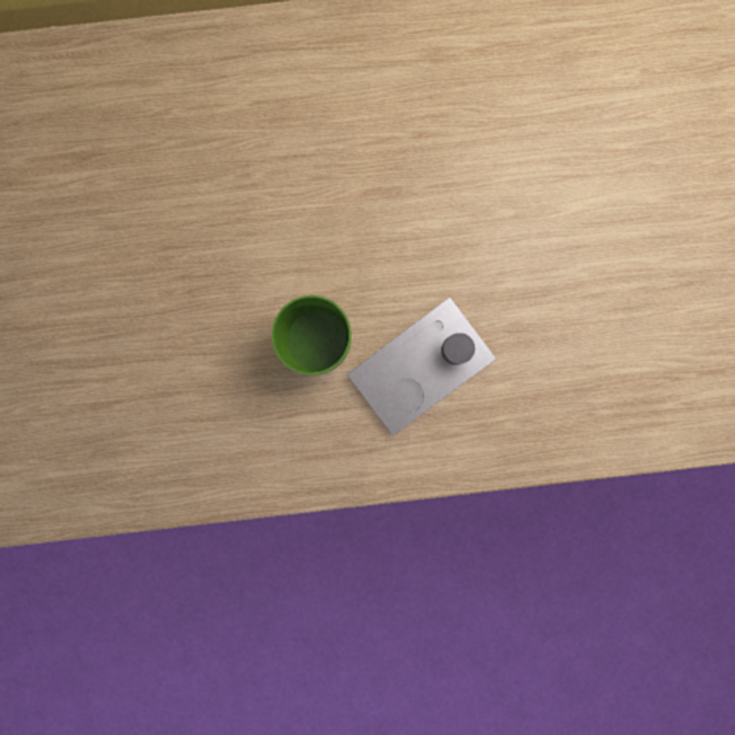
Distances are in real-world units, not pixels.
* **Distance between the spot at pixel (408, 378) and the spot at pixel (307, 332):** 132 millimetres
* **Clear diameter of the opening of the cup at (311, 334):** 81 millimetres
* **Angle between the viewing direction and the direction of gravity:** 2 deg
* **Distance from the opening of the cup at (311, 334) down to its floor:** 76 millimetres
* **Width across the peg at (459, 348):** 36 millimetres
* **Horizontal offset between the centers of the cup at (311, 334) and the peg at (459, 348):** 166 millimetres
